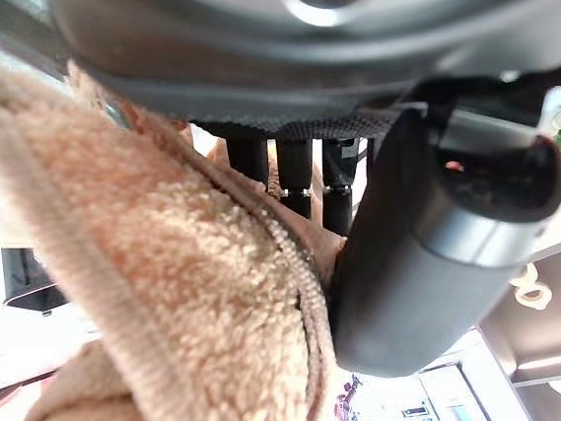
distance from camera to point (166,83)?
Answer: About 59 mm
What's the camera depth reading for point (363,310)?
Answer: About 74 mm
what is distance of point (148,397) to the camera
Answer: About 63 mm
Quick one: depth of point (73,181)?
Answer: About 73 mm
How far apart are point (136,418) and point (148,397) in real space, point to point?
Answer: About 6 mm
